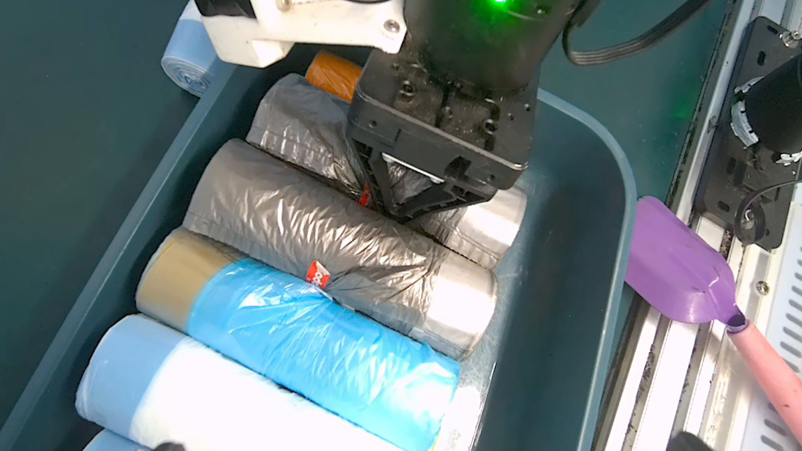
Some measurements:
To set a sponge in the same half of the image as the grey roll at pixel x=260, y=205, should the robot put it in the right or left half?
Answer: left
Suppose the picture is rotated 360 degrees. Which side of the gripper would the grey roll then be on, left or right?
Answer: left
